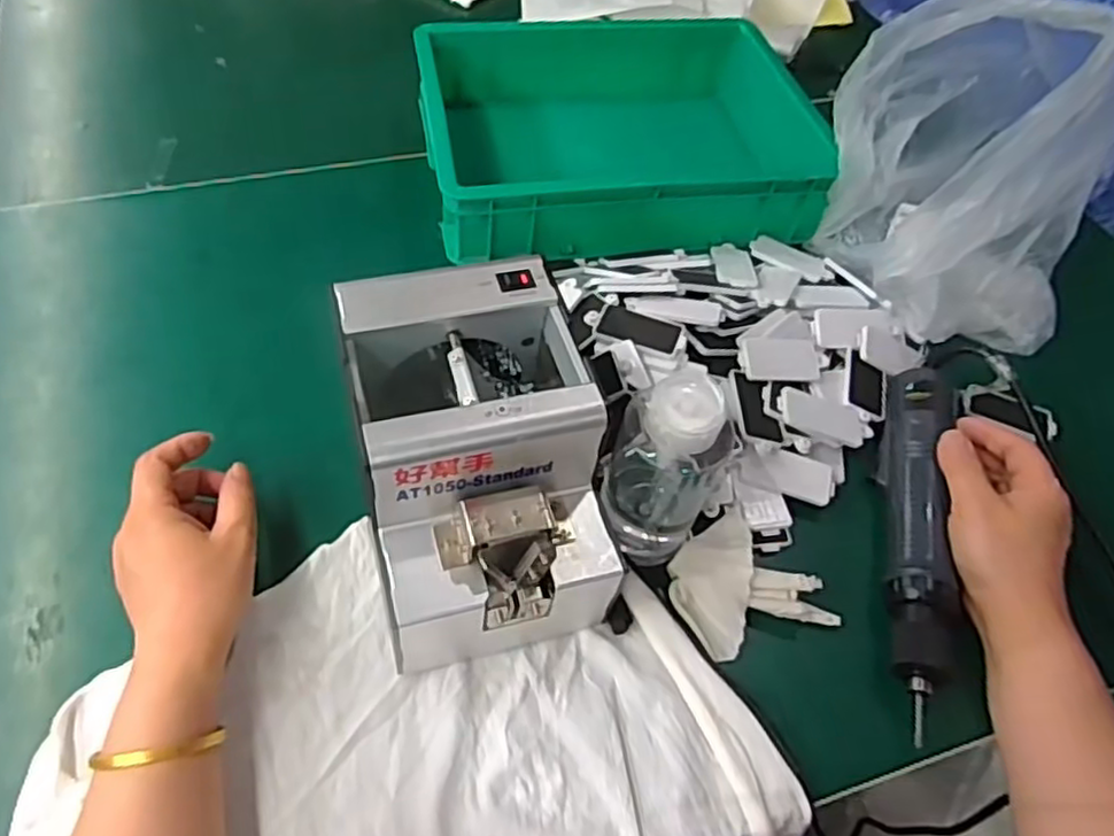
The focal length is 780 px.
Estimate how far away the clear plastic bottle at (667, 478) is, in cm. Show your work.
Edge pixels: (706, 375), (628, 560)
True span ≈ 12.1 cm
Apparent span = √((706 - 628)² + (560 - 375)²) = 201 px
Depth = focal length × true span / apparent span = 780 × 12.1 / 201 = 47.0 cm
